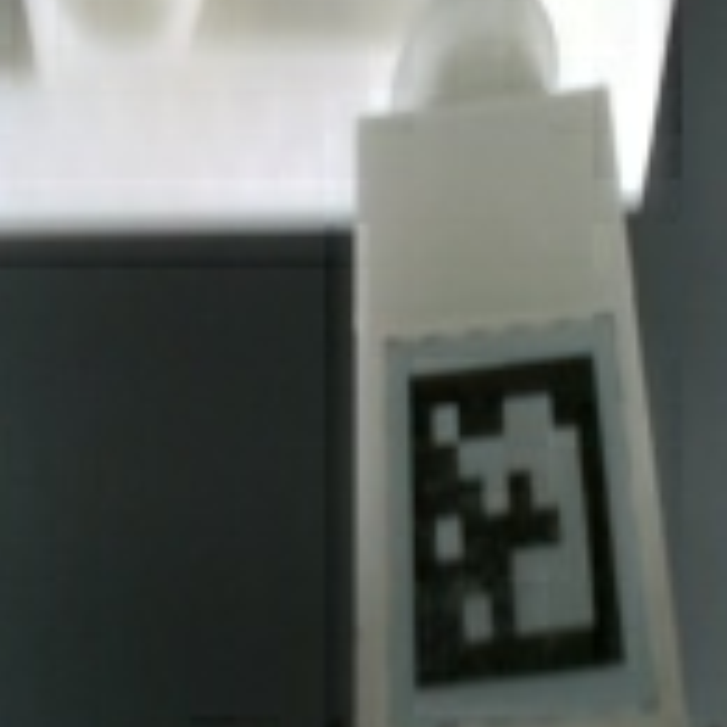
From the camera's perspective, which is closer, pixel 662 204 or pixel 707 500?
pixel 662 204

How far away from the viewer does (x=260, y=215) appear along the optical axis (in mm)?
187

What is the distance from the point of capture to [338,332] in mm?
238

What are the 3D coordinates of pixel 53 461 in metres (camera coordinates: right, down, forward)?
(-0.084, 0.015, 0.254)

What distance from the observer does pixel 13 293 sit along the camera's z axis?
231 mm

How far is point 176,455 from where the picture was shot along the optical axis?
0.833 ft

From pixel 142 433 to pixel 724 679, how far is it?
0.202m

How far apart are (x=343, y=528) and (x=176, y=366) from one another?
5.8 cm

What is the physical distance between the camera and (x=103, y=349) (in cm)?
23.9

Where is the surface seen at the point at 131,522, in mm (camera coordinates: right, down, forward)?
(-66, 26, 264)

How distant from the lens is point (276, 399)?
24.6 centimetres

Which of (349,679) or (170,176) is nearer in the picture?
(170,176)

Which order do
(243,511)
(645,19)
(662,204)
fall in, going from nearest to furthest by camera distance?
(645,19), (662,204), (243,511)

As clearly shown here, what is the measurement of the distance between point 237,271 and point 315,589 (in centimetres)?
7.4

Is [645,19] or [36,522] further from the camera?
[36,522]

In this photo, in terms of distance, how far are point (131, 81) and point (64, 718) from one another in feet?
0.539

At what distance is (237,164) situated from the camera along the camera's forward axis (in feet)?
0.601

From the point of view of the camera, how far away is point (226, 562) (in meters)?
0.272

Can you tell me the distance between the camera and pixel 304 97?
0.178m

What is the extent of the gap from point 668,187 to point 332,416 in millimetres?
98

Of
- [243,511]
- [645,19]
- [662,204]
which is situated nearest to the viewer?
[645,19]

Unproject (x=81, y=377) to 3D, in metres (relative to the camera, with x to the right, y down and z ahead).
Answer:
(-0.073, 0.002, 0.243)

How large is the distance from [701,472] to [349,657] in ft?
0.385
